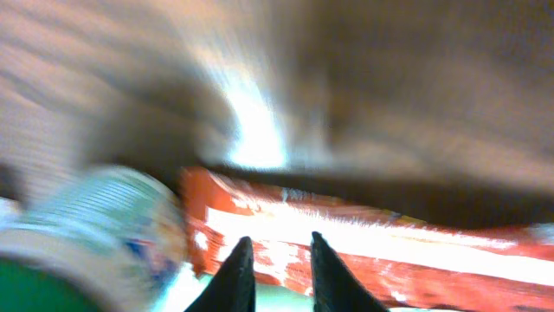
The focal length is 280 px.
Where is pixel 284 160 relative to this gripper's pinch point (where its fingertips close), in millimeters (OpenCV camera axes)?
(5, -32, 30)

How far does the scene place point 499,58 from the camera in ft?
0.334

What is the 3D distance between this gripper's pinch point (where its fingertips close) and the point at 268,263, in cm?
3.7

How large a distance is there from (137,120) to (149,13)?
4.4 centimetres

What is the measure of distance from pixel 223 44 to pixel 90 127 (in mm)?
73

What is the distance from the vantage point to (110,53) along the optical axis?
0.373 ft

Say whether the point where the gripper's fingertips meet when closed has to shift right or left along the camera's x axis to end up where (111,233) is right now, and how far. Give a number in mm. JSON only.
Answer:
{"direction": "left", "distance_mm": 55}

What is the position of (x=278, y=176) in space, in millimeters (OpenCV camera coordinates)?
(2, 10, 128)

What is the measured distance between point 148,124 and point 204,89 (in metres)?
0.031

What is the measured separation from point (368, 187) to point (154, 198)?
0.094m

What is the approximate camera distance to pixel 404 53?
0.104 meters

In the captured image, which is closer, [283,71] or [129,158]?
[283,71]

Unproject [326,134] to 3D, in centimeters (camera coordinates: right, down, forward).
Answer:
(2.2, -0.8, 11.9)

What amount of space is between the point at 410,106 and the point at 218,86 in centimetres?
7.8

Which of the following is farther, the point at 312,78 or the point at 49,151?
the point at 49,151

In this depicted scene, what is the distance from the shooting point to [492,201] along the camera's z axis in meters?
0.123

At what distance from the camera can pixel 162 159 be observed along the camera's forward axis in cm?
13.0

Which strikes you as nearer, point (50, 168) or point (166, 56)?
point (166, 56)

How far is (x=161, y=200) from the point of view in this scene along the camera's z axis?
0.400ft

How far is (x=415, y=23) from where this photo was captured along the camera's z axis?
0.100m

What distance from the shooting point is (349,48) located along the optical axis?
0.345ft

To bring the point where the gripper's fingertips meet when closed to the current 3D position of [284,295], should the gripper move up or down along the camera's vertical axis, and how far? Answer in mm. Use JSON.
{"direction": "down", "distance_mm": 34}

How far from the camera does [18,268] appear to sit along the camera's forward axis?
0.243 feet

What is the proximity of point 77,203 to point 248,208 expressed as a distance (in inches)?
2.52

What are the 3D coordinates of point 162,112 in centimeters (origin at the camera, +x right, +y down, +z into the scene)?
(-4.8, -1.8, 12.1)
